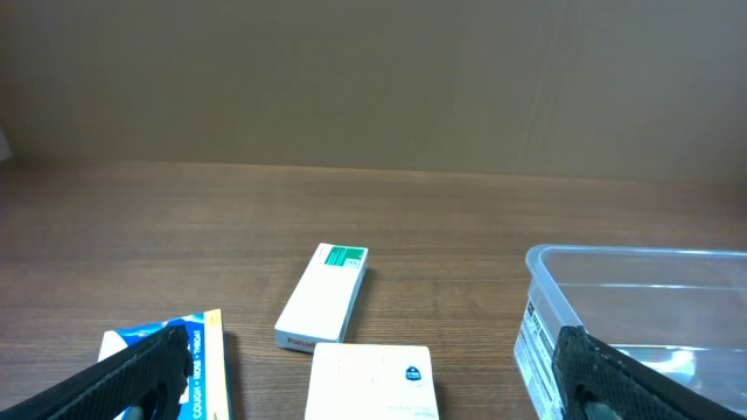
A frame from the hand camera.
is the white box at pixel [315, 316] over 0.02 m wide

yes

